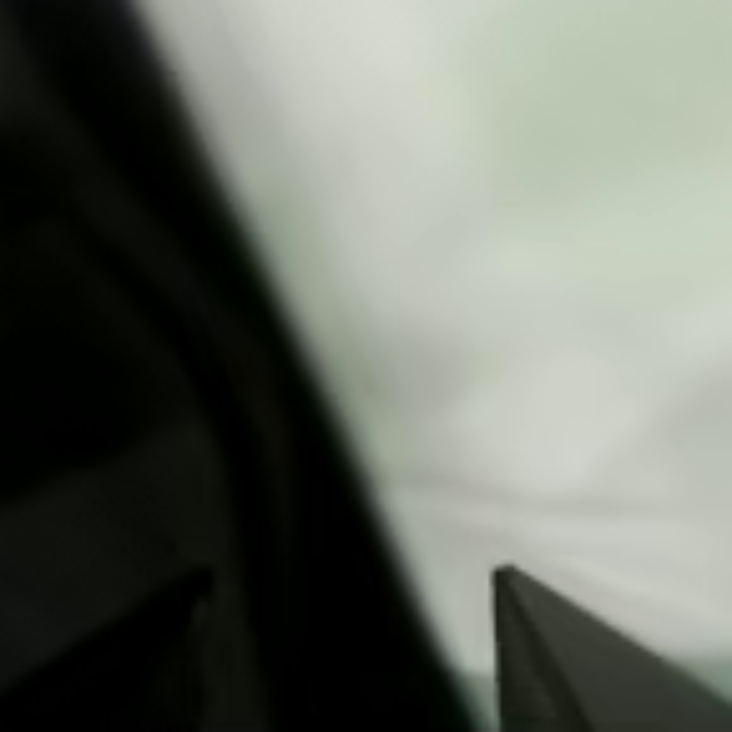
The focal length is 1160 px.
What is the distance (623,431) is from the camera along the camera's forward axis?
0.533ft

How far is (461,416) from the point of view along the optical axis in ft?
0.595

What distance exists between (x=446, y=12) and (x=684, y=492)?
7.3 cm

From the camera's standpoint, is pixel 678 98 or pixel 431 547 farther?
pixel 431 547

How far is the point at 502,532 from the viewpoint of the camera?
0.186 metres

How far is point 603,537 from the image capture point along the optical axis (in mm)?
172

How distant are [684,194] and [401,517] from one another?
80 millimetres

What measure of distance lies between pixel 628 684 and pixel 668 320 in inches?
1.84

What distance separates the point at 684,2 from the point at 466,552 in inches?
3.73

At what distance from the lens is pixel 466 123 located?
161 mm

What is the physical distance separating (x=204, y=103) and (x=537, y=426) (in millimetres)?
78

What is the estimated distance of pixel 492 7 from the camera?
0.152m

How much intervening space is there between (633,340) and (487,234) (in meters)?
0.026

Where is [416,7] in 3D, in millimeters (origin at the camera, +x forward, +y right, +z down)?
(159, 7, -49)

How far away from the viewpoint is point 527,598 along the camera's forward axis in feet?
0.592

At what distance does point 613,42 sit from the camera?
143 millimetres

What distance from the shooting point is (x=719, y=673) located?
0.167 meters

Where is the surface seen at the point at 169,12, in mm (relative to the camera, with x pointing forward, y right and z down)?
(191, -33, -59)

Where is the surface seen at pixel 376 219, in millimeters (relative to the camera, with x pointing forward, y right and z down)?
(179, 2, -23)
